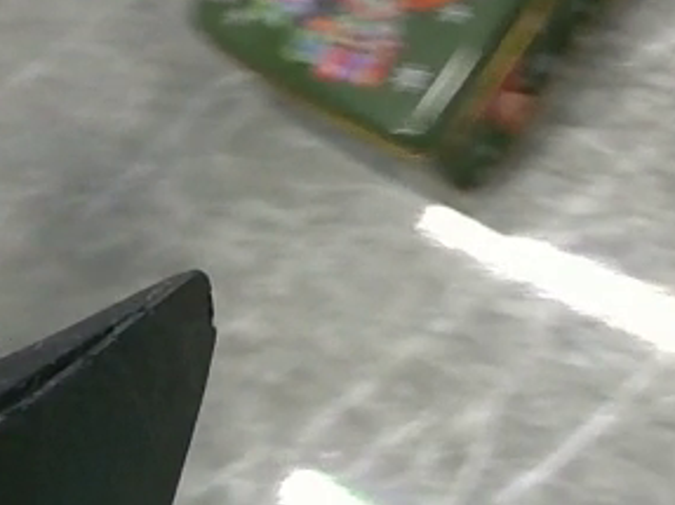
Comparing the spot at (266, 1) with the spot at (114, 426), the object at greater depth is the spot at (266, 1).
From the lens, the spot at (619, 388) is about 14.3 inches away.
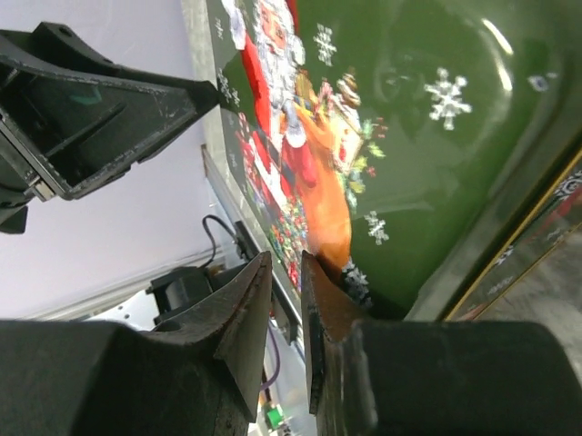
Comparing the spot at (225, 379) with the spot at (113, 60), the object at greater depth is the spot at (113, 60).
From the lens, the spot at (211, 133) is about 22.5 inches away.
